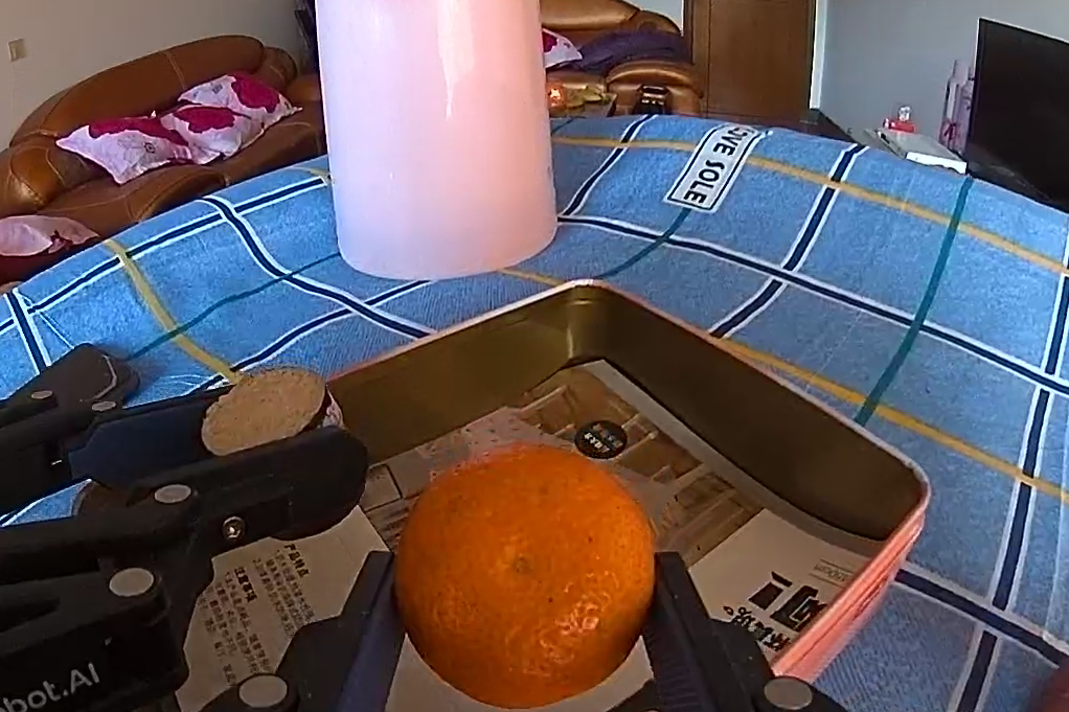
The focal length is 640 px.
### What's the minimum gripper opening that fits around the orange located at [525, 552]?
4.3 cm

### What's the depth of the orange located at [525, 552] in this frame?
9.8 cm

